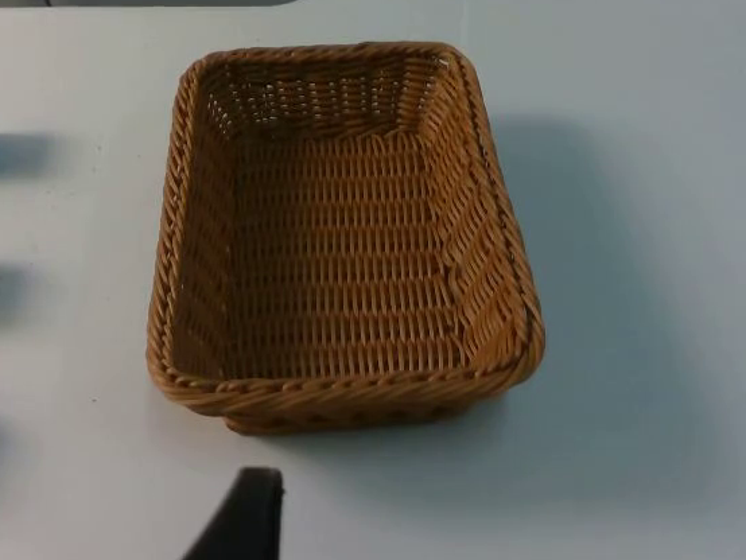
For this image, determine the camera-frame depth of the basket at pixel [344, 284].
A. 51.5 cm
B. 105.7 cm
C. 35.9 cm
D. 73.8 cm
A. 51.5 cm
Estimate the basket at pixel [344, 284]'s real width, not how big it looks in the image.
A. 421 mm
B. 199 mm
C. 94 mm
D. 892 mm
B. 199 mm
